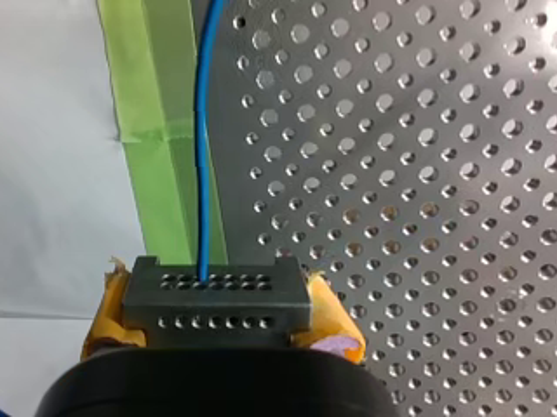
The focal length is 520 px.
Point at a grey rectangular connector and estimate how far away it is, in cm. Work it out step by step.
Pixel: (216, 291)
Opposite edges: (124, 303), (308, 303)
Apparent size = 308 − 124 = 184 px
Physical size ≈ 4.0 cm
Distance = focal length × physical size / apparent size = 520 × 4.0 / 184 = 11.3 cm
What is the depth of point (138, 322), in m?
0.115
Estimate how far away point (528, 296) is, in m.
0.291
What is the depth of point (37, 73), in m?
0.303
